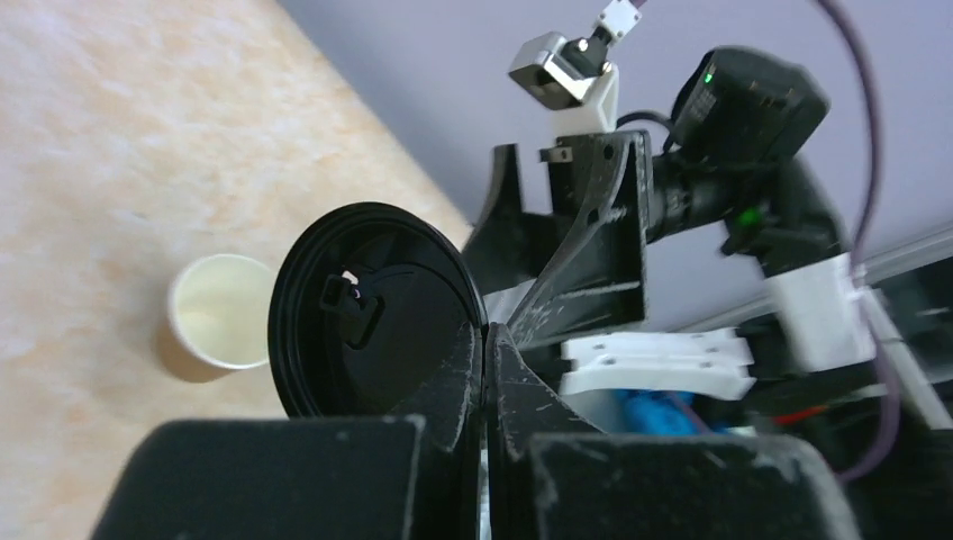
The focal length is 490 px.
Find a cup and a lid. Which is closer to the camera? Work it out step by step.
Cup: at (212, 332), depth ≈ 41.8 cm
Lid: at (375, 298), depth ≈ 16.9 cm
Compare the depths: 16.9 < 41.8
Closer to the camera: lid
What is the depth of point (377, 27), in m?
0.720
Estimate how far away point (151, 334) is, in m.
0.385
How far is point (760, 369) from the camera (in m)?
0.495
